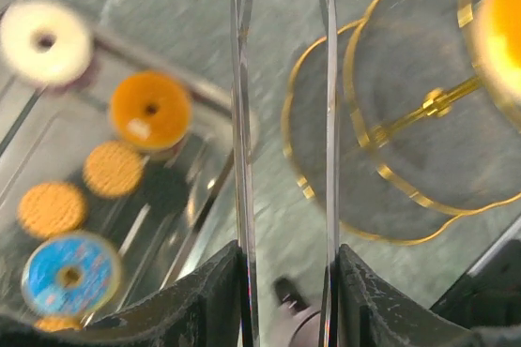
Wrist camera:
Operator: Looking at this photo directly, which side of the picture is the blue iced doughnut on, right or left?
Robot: left
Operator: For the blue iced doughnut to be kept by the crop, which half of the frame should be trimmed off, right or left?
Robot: right
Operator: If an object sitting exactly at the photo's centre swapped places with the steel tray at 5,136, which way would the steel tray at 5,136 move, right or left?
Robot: right
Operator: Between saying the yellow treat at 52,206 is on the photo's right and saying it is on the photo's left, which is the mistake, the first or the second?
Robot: the first
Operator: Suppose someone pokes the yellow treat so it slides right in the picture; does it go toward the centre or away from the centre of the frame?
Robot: toward the centre
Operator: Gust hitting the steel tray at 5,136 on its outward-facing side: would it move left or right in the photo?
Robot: right
